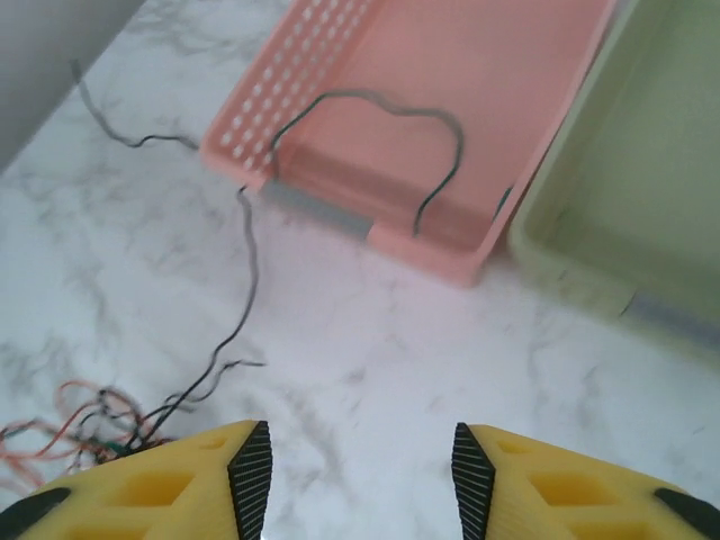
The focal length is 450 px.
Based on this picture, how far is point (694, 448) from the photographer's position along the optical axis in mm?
248

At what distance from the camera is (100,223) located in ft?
1.38

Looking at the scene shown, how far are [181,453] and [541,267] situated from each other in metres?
0.20

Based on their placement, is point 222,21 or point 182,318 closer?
point 182,318

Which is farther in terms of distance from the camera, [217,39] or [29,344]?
[217,39]

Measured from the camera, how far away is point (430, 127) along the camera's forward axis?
1.167ft

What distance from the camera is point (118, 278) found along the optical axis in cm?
39.4

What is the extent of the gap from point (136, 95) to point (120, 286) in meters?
0.22

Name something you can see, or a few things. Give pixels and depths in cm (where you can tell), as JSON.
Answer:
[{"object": "pink basket", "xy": [338, 214], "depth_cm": 26.1}, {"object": "dark green cable", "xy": [424, 111]}]

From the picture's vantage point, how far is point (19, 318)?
0.41 meters

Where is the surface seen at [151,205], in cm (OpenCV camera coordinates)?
(-19.5, -6.4, 41.2)

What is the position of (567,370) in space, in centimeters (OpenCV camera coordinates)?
(13.0, 6.1, 27.8)

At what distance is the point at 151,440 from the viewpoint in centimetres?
33.4

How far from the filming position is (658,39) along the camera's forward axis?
0.33 meters

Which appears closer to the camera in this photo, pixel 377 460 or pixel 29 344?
pixel 377 460

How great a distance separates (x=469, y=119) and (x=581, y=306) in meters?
0.17

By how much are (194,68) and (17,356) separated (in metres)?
0.32

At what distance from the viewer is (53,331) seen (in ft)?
1.29
